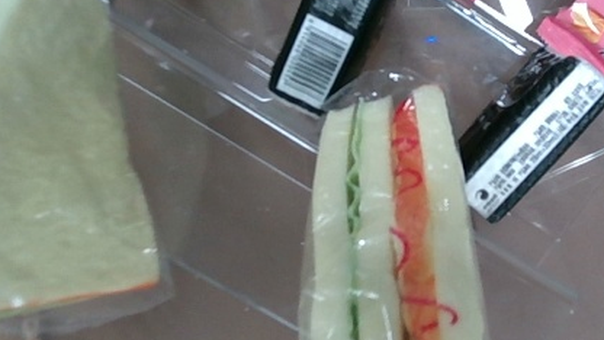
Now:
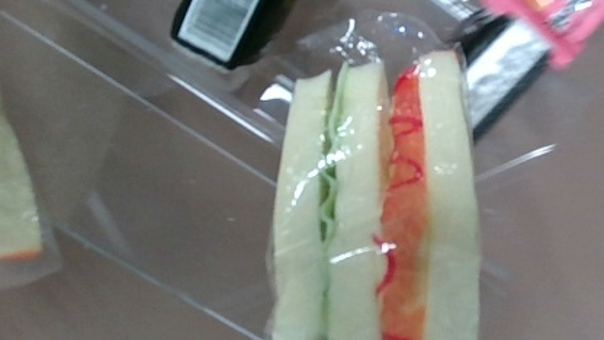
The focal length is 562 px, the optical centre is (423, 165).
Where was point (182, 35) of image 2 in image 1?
[280, 87]
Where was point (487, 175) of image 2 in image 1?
[543, 196]
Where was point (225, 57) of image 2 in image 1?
[318, 105]
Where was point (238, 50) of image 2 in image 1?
[329, 97]
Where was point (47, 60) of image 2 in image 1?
[136, 103]
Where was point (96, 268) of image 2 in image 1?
[180, 291]
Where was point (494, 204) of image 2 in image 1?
[551, 224]
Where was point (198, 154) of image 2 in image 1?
[272, 184]
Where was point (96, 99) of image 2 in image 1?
[180, 136]
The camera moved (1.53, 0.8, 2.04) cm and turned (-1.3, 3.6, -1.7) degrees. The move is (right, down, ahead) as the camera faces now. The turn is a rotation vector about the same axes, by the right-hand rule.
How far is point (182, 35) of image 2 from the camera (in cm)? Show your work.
Same point in image 1: (280, 87)
Lens distortion: small
Corrected for the turn = (280, 87) rotated by (1.3, -3.6, 1.7) degrees = (244, 68)
Shift in x = 244 − 182 = 62 px
Pixels from centre = 244 − 423 = -179 px
Depth = (focal length × move right − pixels from centre × move ahead) / shift = (562 × 1.53 − (-179) × 2.04) / 62 = (859.86 − (-365.16)) / 62 = 1225.02 / 62 = 19.8 cm
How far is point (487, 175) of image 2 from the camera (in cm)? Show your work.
Same point in image 1: (543, 196)
Lens distortion: small
Corrected for the turn = (543, 196) rotated by (1.3, -3.6, 1.7) degrees = (506, 186)
Shift in x = 506 − 487 = 19 px
Pixels from centre = 506 − 423 = 83 px
Depth = (focal length × move right − pixels from centre × move ahead) / shift = (562 × 1.53 − 83 × 2.04) / 19 = (859.86 − 169.32) / 19 = 690.54 / 19 = 36.3 cm
